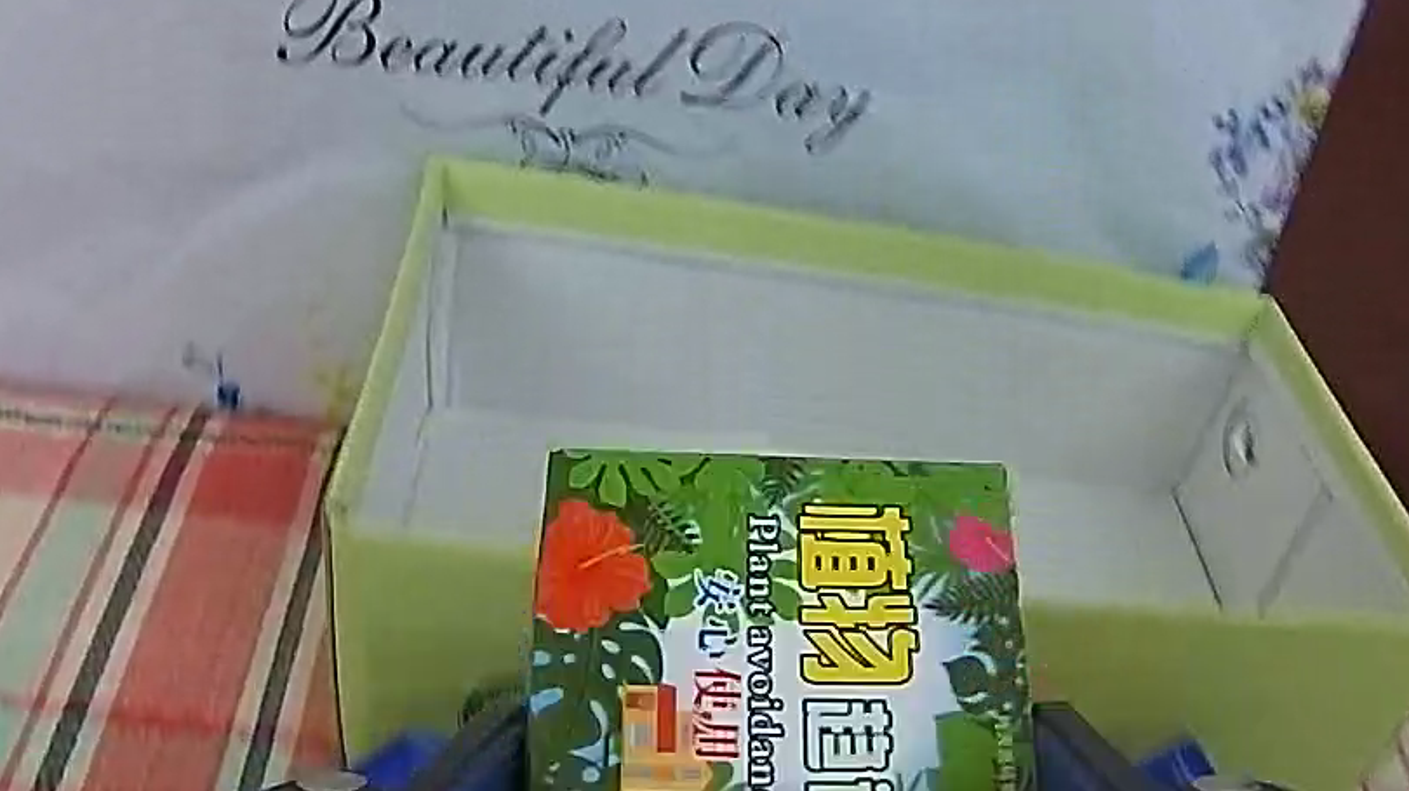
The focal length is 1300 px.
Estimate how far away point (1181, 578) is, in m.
0.432
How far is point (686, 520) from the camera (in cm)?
15.0
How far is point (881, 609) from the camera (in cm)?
14.5
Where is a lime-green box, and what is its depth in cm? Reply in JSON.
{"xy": [1227, 574], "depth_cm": 41.8}
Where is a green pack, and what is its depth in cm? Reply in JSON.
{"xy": [773, 661], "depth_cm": 14.1}
